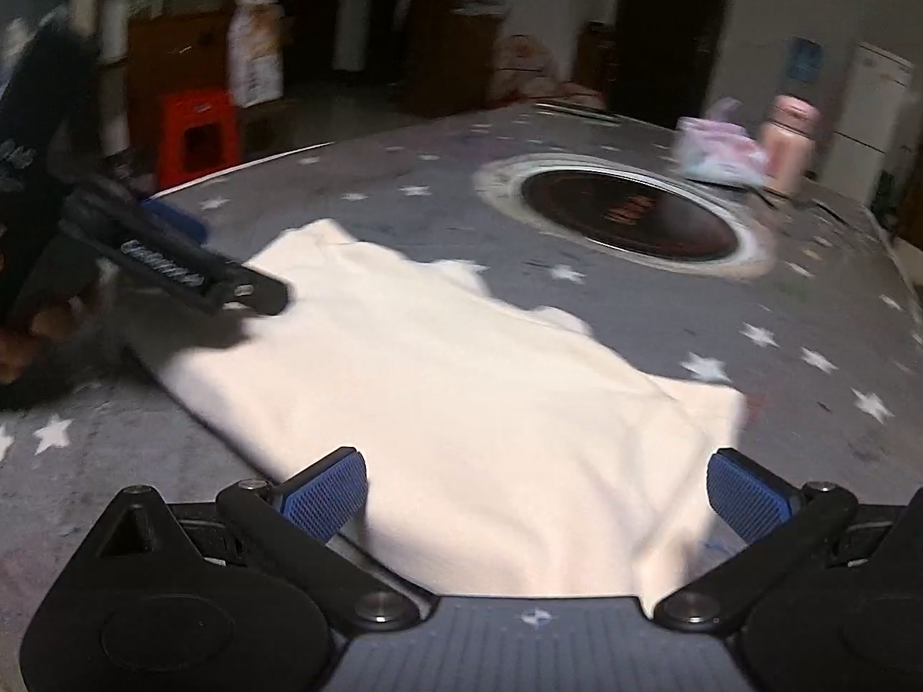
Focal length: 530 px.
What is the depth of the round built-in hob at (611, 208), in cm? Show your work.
Physical size ≈ 22.7 cm
Endpoints: (522, 184), (739, 243)
Size in the image = √((739 − 522)² + (243 − 184)²) = 225 px
Distance = focal length × physical size ÷ size in the image = 530 × 22.7 ÷ 225 = 53.5 cm
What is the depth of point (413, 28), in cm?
342.6
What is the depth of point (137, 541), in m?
0.062
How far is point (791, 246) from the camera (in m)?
0.525
